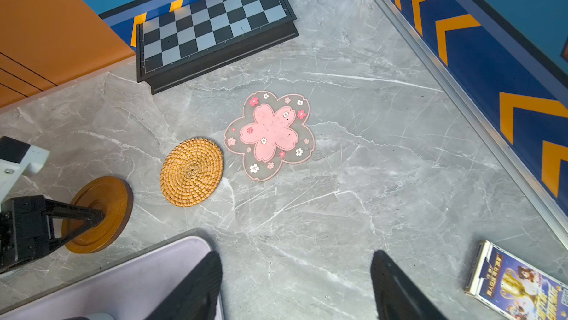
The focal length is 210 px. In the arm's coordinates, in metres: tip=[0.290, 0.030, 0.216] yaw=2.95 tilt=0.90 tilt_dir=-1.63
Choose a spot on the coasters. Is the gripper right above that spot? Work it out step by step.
Coasters: pixel (191, 171)
Going straight down, the gripper lands at: (319, 247)
Offset right in the picture ≈ -0.199 m
Offset up in the picture ≈ 0.106 m
Picture right, in the arm's axes = (cos(yaw), sin(yaw)) = (cos(2.95), sin(2.95)) = (-0.982, 0.190)
Picture up, in the arm's axes = (-sin(yaw), cos(yaw)) = (-0.190, -0.982)
Move = offset right × picture right + offset up × picture up = -0.199 × (-0.982, 0.190) + 0.106 × (-0.190, -0.982) = (0.175, -0.142) m
New position = tip + move = (0.290, 0.030) + (0.175, -0.142) = (0.465, -0.112) m
Length of the move = √(0.175² + (-0.142)²) = 0.225 m
Lined up (within 0.02 m)? 0.225 ≥ 0.02, so no
